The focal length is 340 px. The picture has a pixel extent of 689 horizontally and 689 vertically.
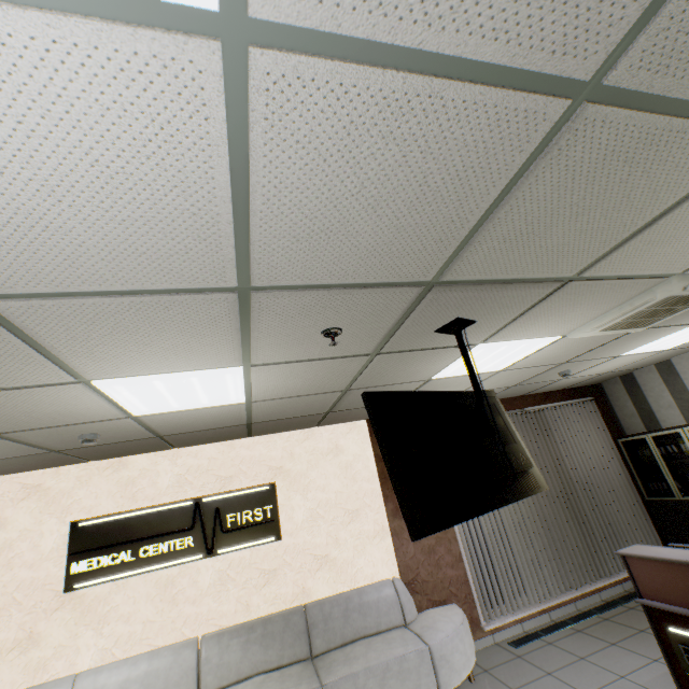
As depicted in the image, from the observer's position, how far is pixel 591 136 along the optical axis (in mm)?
1173

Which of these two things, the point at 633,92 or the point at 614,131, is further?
the point at 614,131

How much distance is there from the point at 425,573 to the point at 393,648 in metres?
1.27

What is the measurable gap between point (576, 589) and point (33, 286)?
7.24 m

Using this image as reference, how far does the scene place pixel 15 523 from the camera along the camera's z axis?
4113 mm

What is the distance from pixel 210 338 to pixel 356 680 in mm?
3926

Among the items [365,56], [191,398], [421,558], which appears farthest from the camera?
[421,558]

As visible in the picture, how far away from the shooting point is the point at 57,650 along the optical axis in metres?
3.76

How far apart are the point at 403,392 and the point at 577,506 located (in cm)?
549

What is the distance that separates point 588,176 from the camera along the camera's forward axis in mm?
1351

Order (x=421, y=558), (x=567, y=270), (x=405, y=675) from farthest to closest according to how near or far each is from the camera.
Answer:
(x=421, y=558)
(x=405, y=675)
(x=567, y=270)

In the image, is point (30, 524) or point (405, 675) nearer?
point (405, 675)

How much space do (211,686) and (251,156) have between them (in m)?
5.15

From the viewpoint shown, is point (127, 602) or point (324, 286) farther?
point (127, 602)

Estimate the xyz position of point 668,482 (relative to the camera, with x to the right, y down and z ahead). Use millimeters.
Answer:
(5279, 2257, 5621)

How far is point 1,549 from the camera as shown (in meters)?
3.99

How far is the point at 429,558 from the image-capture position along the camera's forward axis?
503 cm

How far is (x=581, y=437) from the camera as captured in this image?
639 cm

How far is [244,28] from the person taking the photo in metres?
0.74

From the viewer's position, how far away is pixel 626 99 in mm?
1083

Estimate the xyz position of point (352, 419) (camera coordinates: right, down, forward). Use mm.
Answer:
(126, 1168, 5379)

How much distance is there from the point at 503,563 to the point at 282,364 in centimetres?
527

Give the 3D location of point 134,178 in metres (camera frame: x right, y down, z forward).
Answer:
(-0.61, -0.48, 0.99)
